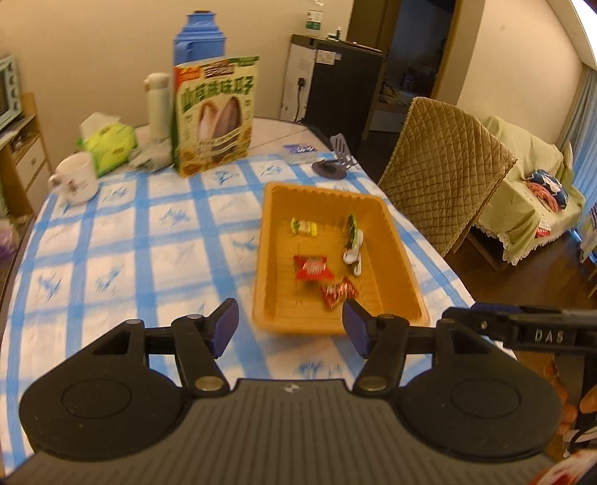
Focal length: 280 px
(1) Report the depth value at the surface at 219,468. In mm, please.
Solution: 35
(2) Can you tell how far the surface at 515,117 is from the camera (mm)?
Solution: 1681
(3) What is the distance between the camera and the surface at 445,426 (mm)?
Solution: 41
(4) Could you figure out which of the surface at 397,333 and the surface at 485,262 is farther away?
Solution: surface at 485,262
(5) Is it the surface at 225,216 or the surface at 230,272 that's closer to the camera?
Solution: surface at 230,272
